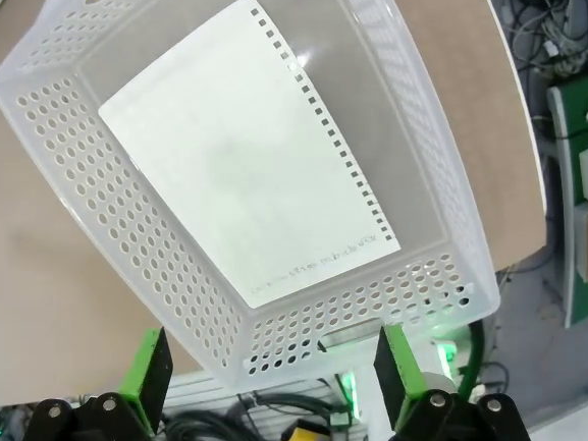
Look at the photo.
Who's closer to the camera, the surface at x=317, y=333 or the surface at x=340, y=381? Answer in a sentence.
In this photo, of the surface at x=317, y=333 and the surface at x=340, y=381, the one closer to the camera is the surface at x=317, y=333.
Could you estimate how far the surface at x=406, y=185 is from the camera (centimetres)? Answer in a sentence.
From the lens, the surface at x=406, y=185 is about 25.7 cm away.
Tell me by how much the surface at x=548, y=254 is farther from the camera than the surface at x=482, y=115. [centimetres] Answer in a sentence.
How much farther the surface at x=548, y=254 is than the surface at x=482, y=115 from the camera: 108.2 cm.
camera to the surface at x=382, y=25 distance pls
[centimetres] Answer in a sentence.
The range from the camera to the surface at x=382, y=25 is 15.2 cm.
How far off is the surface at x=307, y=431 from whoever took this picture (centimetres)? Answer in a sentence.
From where the picture was taken, the surface at x=307, y=431 is about 63.0 cm away.
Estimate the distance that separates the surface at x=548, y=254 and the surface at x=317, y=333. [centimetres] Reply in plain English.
Straight-line distance, the surface at x=548, y=254 to the surface at x=317, y=333: 149.1 cm.
